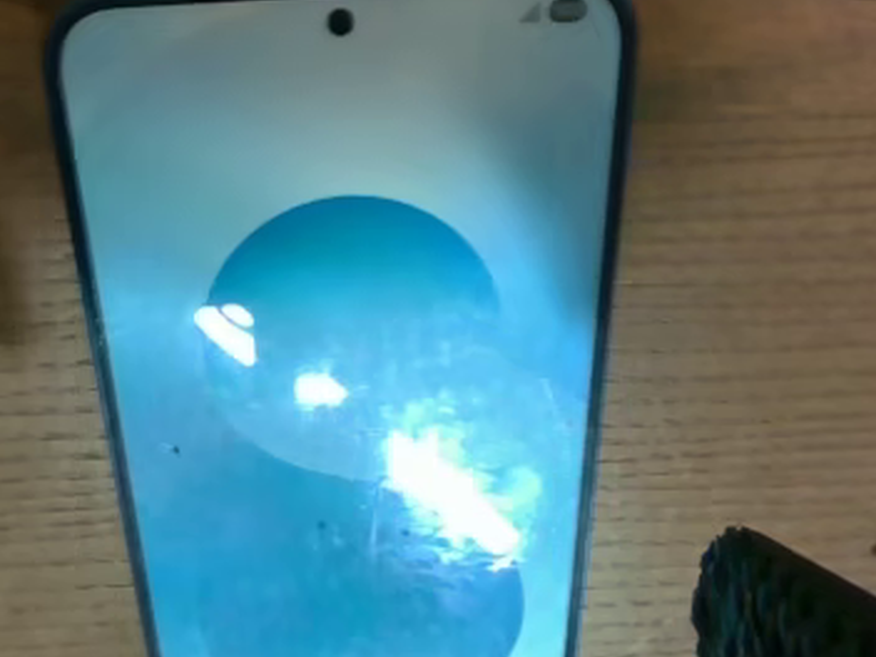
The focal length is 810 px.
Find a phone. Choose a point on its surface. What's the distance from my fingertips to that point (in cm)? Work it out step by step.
Where the fingertips would meet: at (313, 576), depth ≈ 9.5 cm
Phone: at (344, 138), depth ≈ 10.6 cm
Ahead = object depth − fingertip depth = 10.6 − 9.5 = 1.1 cm
Right of the fingertips ≈ 0.4 cm
Down from the fingertips ≈ -5.4 cm
Straight-line distance = √(ahead² + right² + down²) = √(1.1² + 0.4² + (-5.4)²) = 5.5 cm
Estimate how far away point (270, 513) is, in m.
0.129
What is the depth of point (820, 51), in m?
0.114
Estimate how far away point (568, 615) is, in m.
0.141
